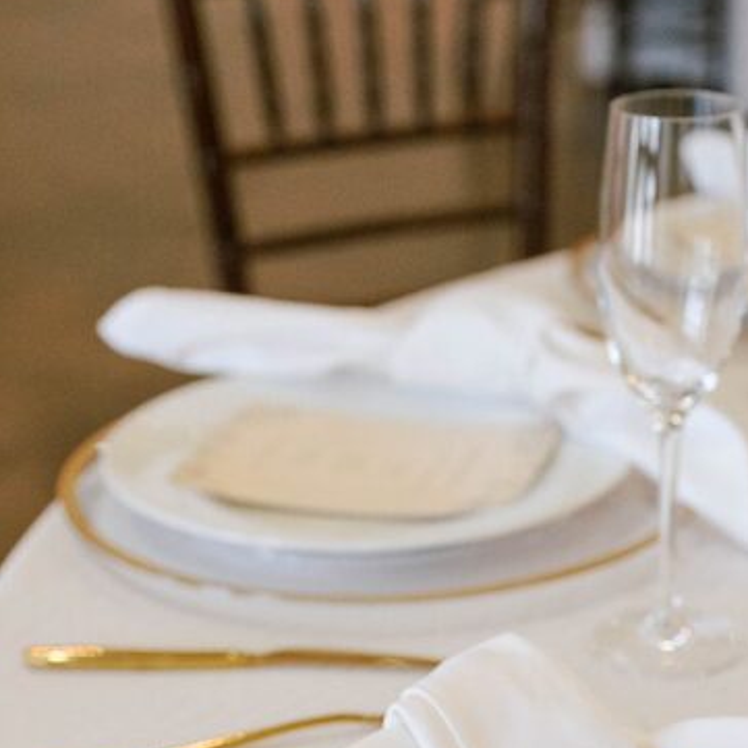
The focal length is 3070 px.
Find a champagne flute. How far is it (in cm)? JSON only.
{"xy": [674, 315], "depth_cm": 122.3}
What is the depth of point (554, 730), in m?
1.074
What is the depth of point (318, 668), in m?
1.249
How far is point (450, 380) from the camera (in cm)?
149.2
